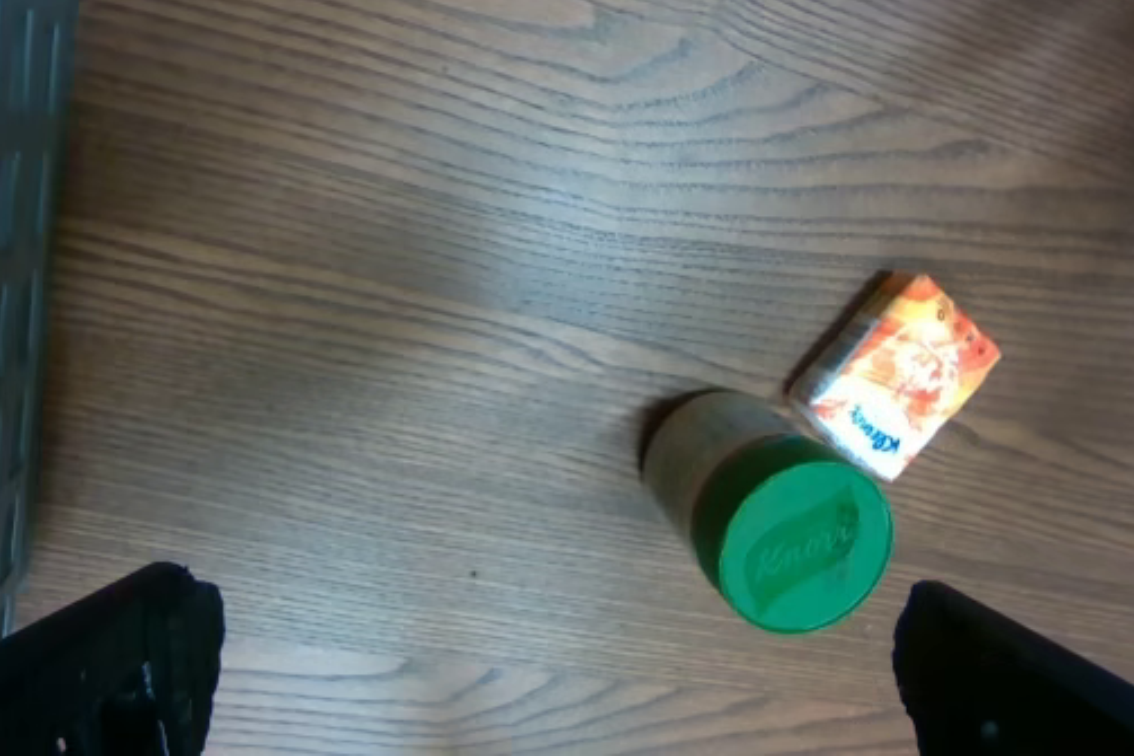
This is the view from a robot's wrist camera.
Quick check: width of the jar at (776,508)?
2.3 inches.
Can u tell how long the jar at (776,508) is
3.9 inches.
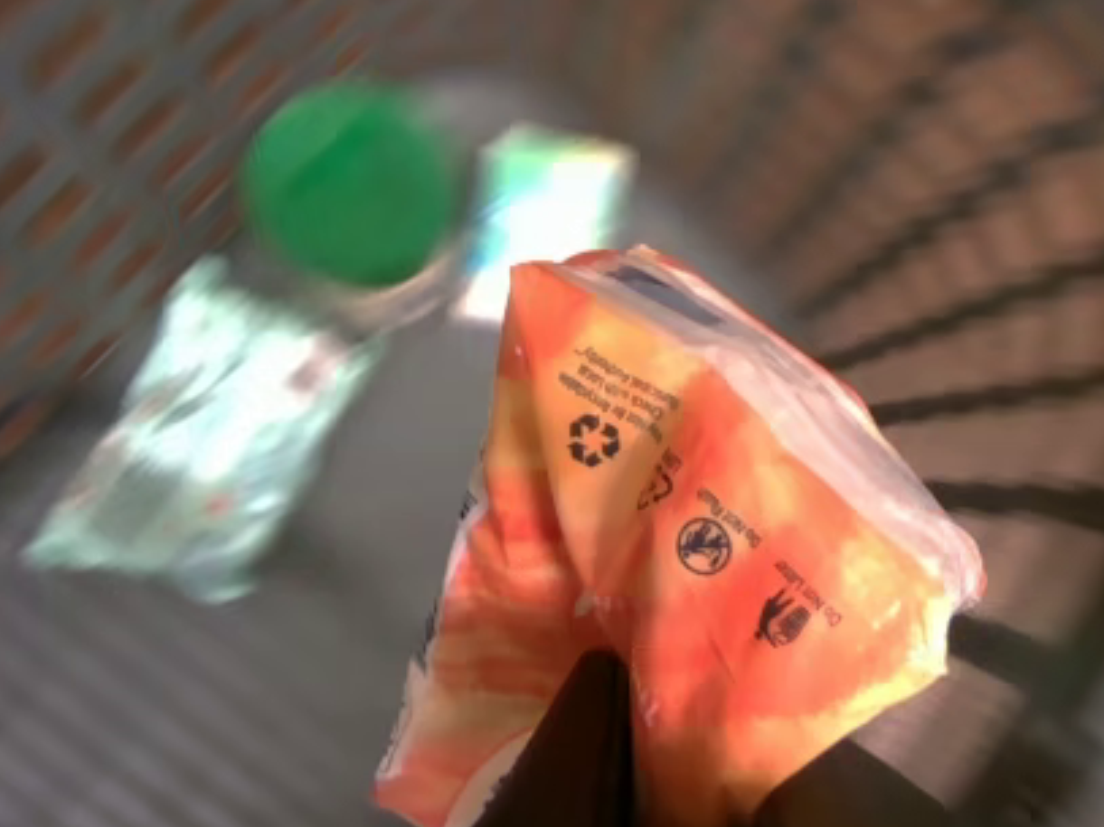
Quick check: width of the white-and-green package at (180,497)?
2.7 inches.
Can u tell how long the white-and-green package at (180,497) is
4.3 inches.
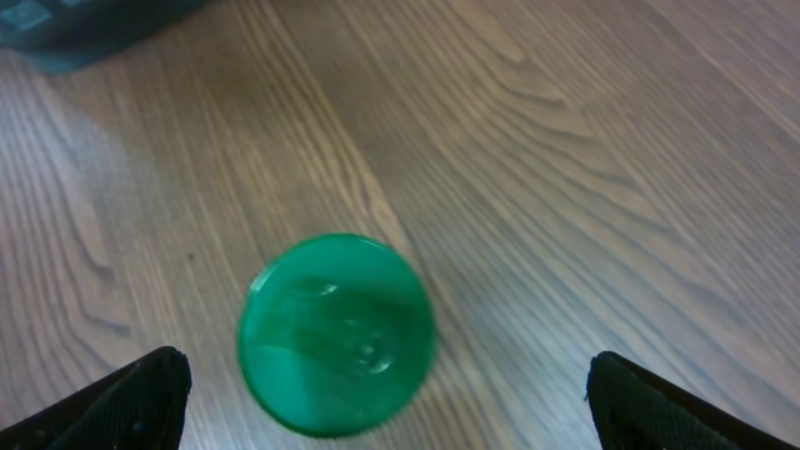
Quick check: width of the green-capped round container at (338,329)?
2.5 inches.
